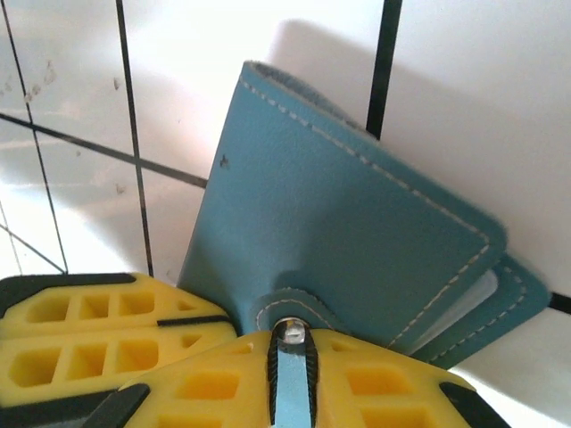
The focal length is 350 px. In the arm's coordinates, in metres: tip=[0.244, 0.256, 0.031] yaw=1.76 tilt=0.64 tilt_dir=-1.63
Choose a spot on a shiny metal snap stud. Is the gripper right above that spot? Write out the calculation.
Shiny metal snap stud: at (290, 331)
Spot straight below the gripper: (293, 347)
Gap right in the image ≈ 0.000 m
Gap up in the image ≈ 0.005 m
Image right, in the arm's axes = (cos(yaw), sin(yaw)) = (cos(1.76), sin(1.76)) = (-0.188, 0.982)
Image up, in the arm's axes = (-sin(yaw), cos(yaw)) = (-0.982, -0.188)
Move = gap right × image right + gap up × image up = 0.000 × (-0.188, 0.982) + 0.005 × (-0.982, -0.188) = (-0.005, -0.001) m
New position = tip + move = (0.244, 0.256) + (-0.005, -0.001) = (0.239, 0.255) m
Length of the move = √((-0.005)² + (-0.001)²) = 0.005 m
Lined up (within 0.02 m)? 0.005 < 0.02, so yes
